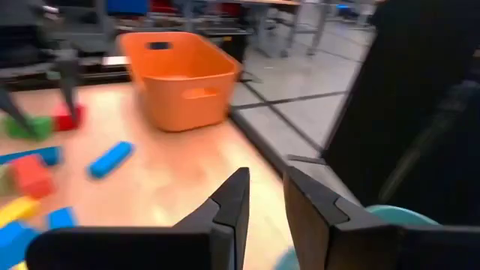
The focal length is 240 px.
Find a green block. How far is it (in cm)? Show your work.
Position in the image: (7, 184)
Endpoints: (7, 165), (7, 194)
Apparent size = 194 - 165 = 29 px
Actual size ≈ 3.9 cm
Depth = focal length · actual size / apparent size = 240 · 3.9 / 29 = 32.3 cm
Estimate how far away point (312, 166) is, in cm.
170.3
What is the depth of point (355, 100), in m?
1.411
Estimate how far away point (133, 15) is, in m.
3.133
